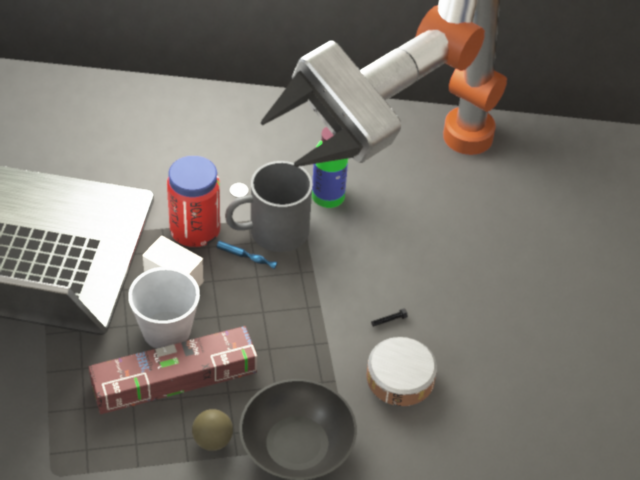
[request] In this image, is the bowl near (298, 429) over 0.7m away from the camera?
[reply] Yes.
[request] Work out how far the cup near (164, 303) is from the mug near (275, 219). No need to be exact.
[reply] 0.2m.
[request] Along the viewing direction, how far away is the ball near (212, 430)? No need to be exact.
[reply] 1.5m.
[request] Compute the depth of the mug near (275, 219) in camera coordinates. No need to be exact.
[reply] 1.7m.
[request] distance camera the cup near (164, 303)
No need to be exact.
[reply] 1.7m.
[request] Are the camera and point (415, 378) separated by more than 1.2m?
[reply] Yes.
[request] Based on this photo, what's the distance between the bowl near (298, 429) and the ball near (212, 430)? No need to be exact.
[reply] 0.1m.
